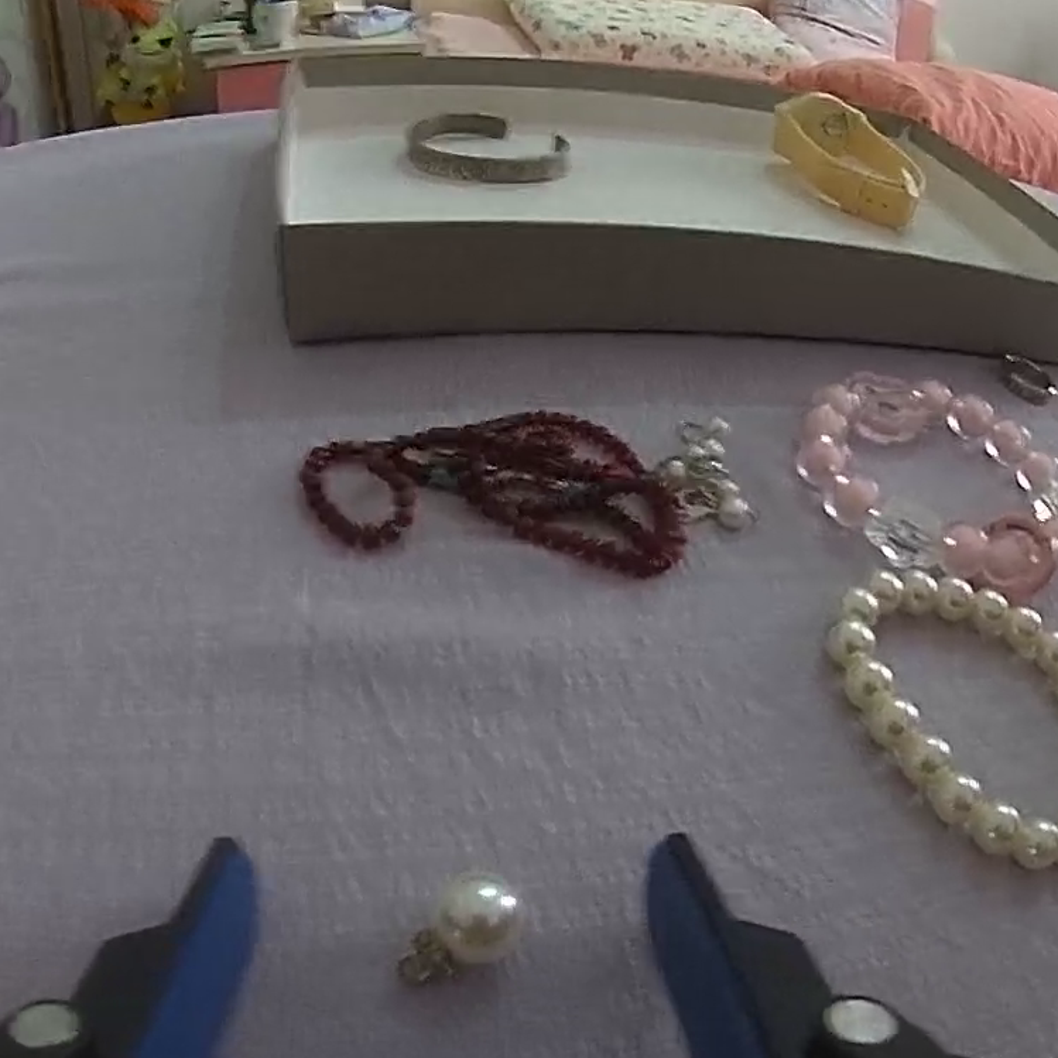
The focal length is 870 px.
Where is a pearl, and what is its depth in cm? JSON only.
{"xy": [476, 911], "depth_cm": 11.8}
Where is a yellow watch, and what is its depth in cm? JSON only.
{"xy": [829, 140], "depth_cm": 33.6}
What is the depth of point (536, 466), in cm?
18.7
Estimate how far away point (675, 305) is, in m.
0.224
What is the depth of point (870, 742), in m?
0.148
